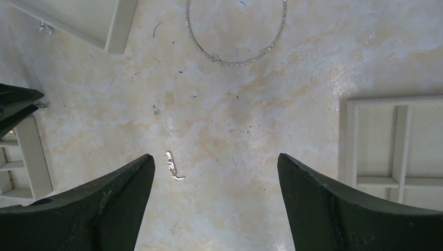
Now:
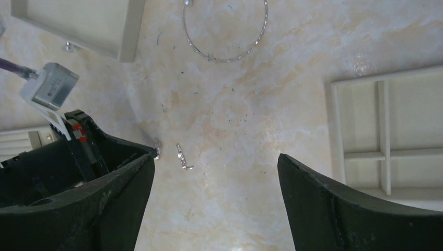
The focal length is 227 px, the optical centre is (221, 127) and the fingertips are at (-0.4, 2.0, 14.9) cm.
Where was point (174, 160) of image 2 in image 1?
[163, 169]
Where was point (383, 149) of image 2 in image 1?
[396, 175]
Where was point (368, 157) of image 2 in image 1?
[379, 183]
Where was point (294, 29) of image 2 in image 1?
[314, 37]
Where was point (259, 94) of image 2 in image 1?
[267, 105]
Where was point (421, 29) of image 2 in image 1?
out of view
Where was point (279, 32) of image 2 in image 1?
[296, 39]
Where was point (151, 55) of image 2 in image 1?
[144, 48]
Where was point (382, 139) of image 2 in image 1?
[395, 165]
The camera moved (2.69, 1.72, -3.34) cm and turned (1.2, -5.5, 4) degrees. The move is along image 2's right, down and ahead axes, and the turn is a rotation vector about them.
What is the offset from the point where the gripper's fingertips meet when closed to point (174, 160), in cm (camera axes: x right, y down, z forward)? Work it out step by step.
Same point in image 1: (163, 169)
Lens distortion: small
Corrected for the turn = (163, 169) rotated by (-1.2, 5.5, -4) degrees = (189, 176)
Parallax in y = 176 - 160 = 16 px
Pixels from centre = 176 - 127 = 49 px
Depth = (focal length × move down - pixels from centre × move ahead) / parallax = (227 × 1.72 - 49 × (-3.34)) / 16 = (390.44 - (-163.66)) / 16 = 554.1 / 16 = 34.6 cm
Right of the camera ≈ -7.3 cm
Down from the camera ≈ 5.2 cm
Offset = (right, down, depth) - fingertips = (-7.3, 5.2, 34.6) - (-0.4, 2.0, 14.9) = (-6.9, 3.2, 19.7) cm
Would closing now pinch that exact spot? no
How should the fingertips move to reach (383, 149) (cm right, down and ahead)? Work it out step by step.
Same point in image 1: (396, 175)
Lens distortion: small
Corrected for the turn = (396, 175) rotated by (-1.2, 5.5, -4) degrees = (438, 170)
Parallax in x = 438 - 383 = 55 px
Pixels from centre = 438 - 221 = 217 px
Depth = (focal length × move right - pixels from centre × move ahead) / parallax = (227 × 2.69 - 217 × (-3.34)) / 55 = (610.63 - (-724.78)) / 55 = 1335.41 / 55 = 24.3 cm
Right of the camera ≈ 17.5 cm
Down from the camera ≈ 2.4 cm
Offset = (right, down, depth) - fingertips = (17.5, 2.4, 24.3) - (-0.4, 2.0, 14.9) = (17.9, 0.4, 9.4) cm
Would closing now pinch that exact spot? no
